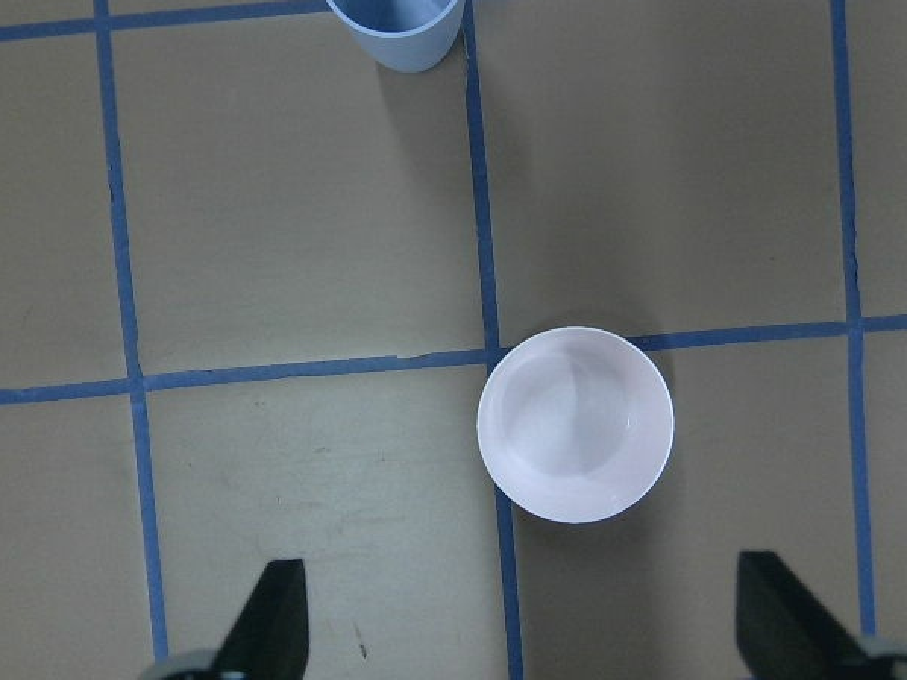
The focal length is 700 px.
With respect to the gripper tips, the lateral displacement of the pale pink bowl at (575,424) is 6.2 cm right.
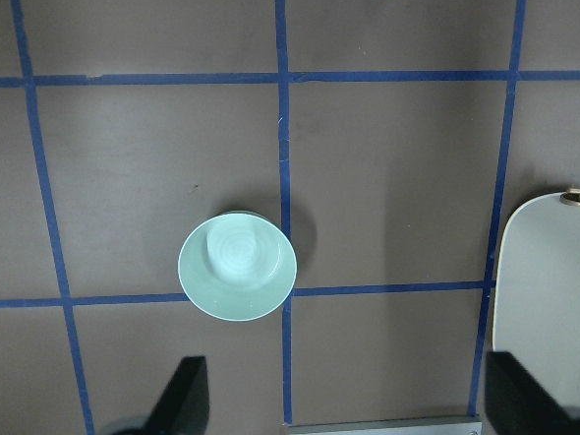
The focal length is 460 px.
With respect to the gripper tips, the lateral displacement of the mint-green bowl at (237,267) is 9.4 cm left.
